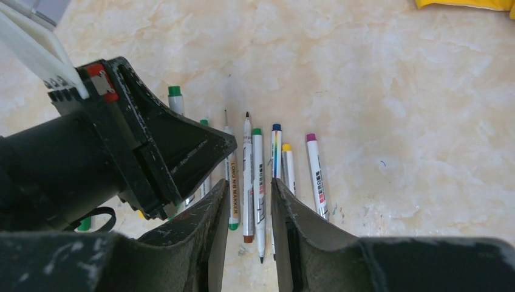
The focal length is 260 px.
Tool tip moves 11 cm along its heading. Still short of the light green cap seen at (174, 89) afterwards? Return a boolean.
false
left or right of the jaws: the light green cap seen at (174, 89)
left
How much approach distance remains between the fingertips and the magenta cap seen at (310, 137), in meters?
0.098
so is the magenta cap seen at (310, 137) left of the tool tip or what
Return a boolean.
false
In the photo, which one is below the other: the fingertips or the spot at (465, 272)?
the spot at (465, 272)
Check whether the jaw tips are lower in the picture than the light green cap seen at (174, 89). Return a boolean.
true
